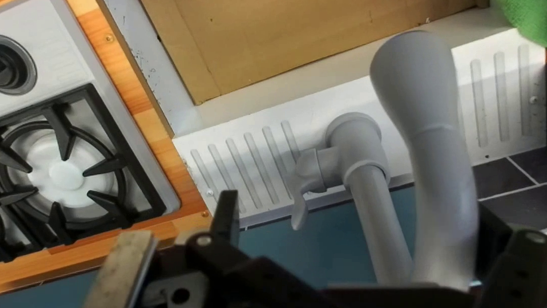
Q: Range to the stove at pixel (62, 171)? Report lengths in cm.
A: 33.2 centimetres
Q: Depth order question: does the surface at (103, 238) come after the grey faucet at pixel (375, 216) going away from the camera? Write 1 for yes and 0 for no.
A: 1
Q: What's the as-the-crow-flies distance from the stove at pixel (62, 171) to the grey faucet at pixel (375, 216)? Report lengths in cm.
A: 27.2 centimetres
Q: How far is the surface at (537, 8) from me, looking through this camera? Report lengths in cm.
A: 27.2 centimetres
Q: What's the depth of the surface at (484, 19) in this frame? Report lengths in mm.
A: 328 millimetres
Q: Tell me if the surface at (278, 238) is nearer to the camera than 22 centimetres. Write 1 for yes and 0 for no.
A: 0
